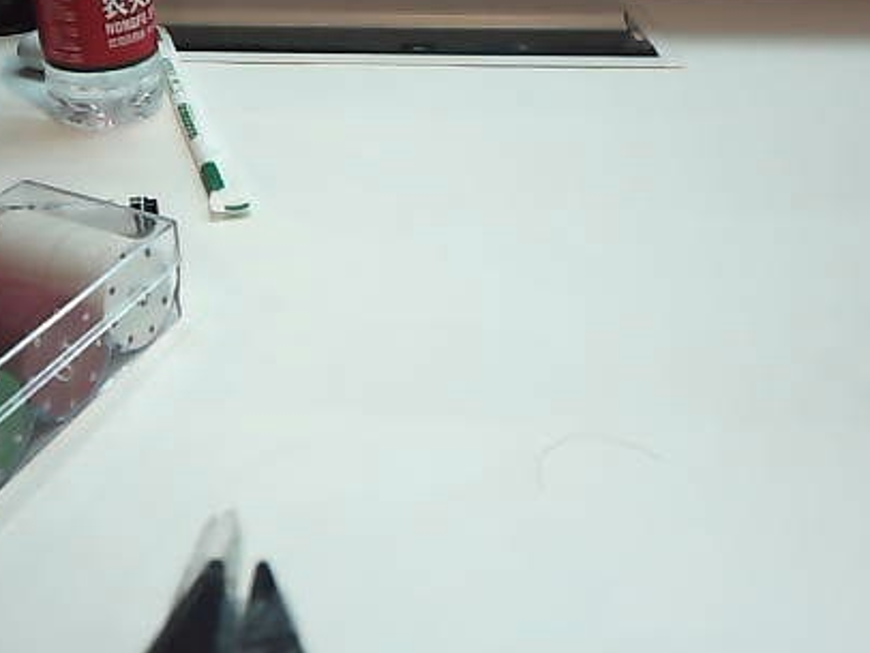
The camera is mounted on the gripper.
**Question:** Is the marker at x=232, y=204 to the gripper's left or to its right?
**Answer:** Left.

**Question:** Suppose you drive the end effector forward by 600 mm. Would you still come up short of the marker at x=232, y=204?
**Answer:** Nope.

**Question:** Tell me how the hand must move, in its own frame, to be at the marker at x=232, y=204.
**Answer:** 39 mm left, 135 mm down, 330 mm forward.

